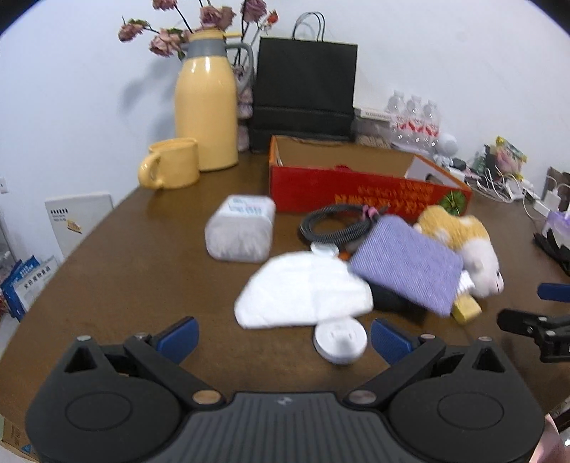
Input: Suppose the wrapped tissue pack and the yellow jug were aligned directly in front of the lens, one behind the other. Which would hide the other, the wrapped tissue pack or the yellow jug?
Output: the wrapped tissue pack
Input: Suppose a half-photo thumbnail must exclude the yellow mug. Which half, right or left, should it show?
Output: right
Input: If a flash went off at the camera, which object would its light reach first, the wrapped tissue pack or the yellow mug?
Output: the wrapped tissue pack
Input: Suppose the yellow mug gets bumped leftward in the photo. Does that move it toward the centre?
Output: no
